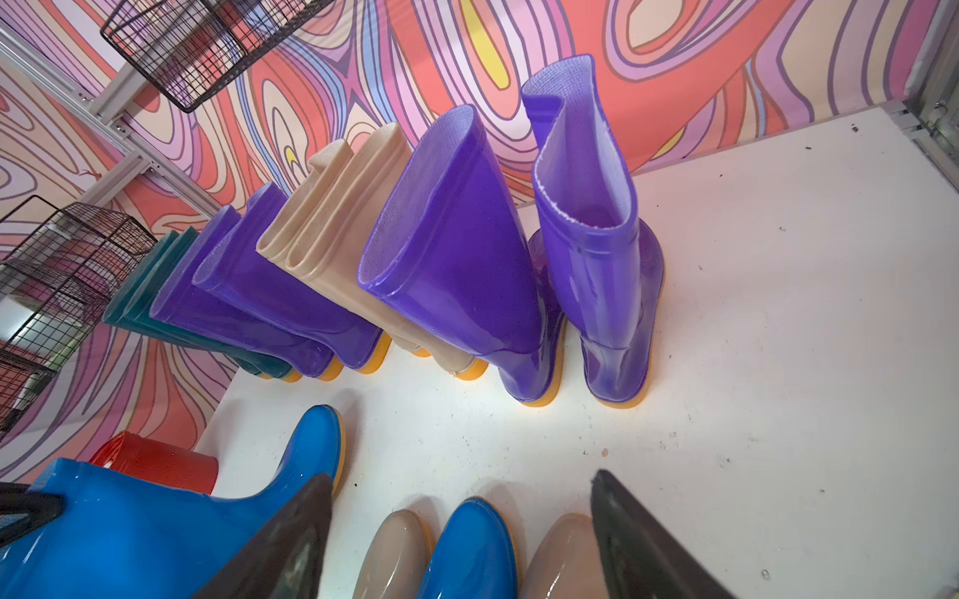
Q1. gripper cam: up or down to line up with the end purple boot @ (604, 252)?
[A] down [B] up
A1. B

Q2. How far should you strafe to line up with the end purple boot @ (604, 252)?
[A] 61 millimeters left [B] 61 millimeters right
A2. B

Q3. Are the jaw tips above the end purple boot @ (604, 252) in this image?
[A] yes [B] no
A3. B

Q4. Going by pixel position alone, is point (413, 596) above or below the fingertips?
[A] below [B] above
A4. A

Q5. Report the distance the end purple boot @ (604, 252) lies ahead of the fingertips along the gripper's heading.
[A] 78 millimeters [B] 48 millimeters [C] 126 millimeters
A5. A

